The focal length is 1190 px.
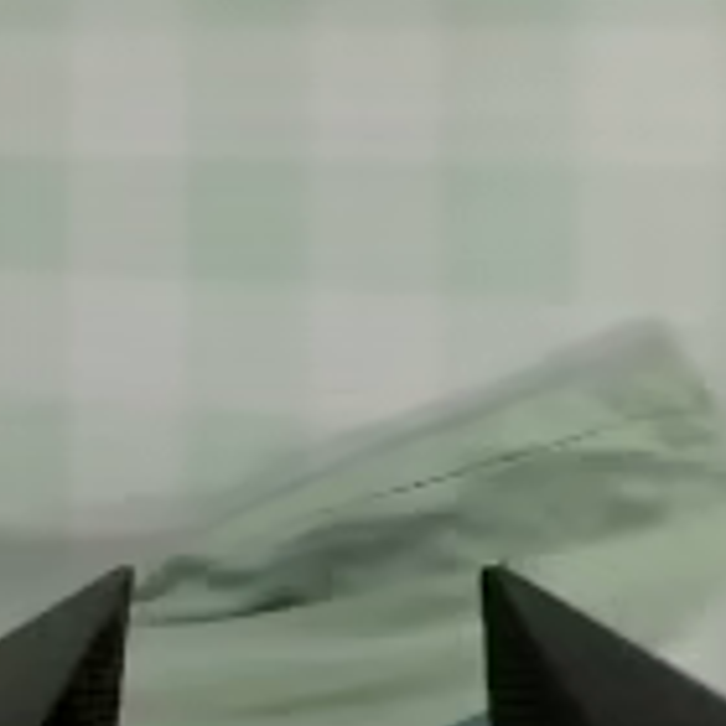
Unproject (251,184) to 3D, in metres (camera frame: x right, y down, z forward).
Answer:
(-0.034, -0.054, 0.360)

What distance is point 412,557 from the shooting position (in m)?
0.346

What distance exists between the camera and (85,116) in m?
0.373

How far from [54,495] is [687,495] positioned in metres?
0.192

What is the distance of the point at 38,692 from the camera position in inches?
5.61

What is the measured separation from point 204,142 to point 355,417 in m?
0.097

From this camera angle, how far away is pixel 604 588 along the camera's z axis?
0.332 m

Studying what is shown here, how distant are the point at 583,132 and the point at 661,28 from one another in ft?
0.114

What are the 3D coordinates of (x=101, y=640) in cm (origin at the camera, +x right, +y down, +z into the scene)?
(-3.7, 4.0, 16.8)

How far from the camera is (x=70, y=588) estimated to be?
0.372m

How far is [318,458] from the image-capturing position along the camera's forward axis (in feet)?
1.159

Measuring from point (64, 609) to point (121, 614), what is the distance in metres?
0.011

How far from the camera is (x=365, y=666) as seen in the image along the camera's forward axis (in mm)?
348

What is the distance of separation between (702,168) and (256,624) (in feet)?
0.602

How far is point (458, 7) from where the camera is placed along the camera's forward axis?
1.140 feet

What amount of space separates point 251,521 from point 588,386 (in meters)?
0.107

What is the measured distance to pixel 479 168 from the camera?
34.5 cm

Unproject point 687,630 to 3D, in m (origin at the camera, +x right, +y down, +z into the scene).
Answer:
(0.087, 0.072, 0.326)
